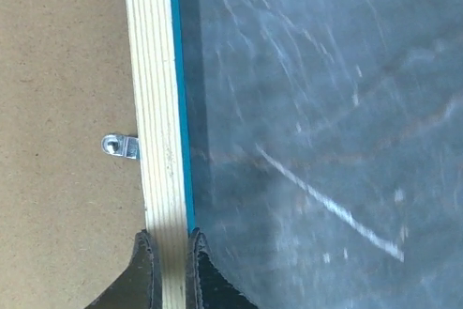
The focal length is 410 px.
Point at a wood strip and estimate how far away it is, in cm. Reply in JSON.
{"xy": [143, 0], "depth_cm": 14.4}
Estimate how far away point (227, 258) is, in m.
0.162
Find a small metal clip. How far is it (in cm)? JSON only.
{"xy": [118, 146], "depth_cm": 16.3}
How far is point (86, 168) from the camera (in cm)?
16.6
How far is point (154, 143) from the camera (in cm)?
15.0
